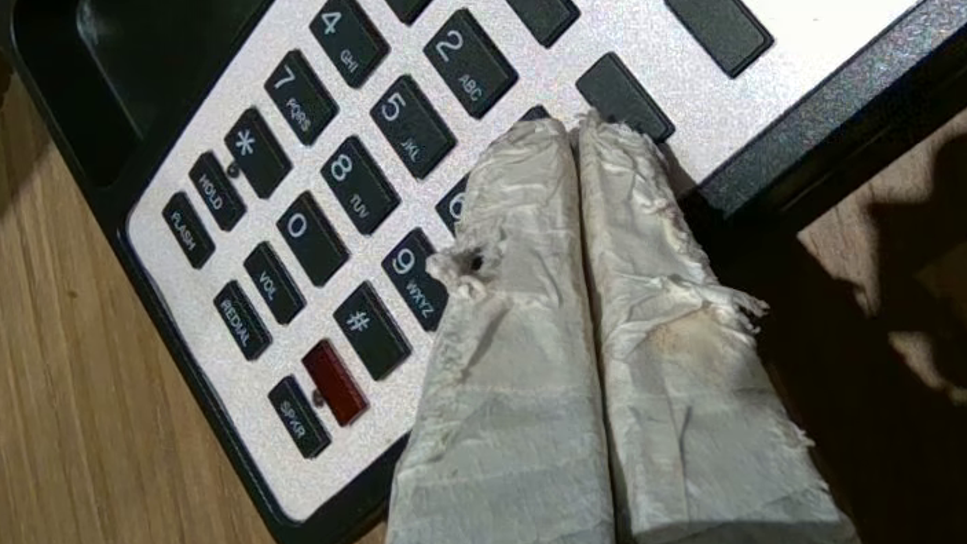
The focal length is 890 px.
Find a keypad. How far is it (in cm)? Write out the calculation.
Location: (414, 131)
Edges: (387, 92), (437, 162)
Size in pixels = √((437 - 387)² + (162 - 92)²) = 86 px
Real size ≈ 1.5 cm
Distance = focal length · real size / size in pixels = 890 · 1.5 / 86 = 15.5 cm
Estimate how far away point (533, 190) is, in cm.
10.4
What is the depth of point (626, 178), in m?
0.105
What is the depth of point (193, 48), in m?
0.178
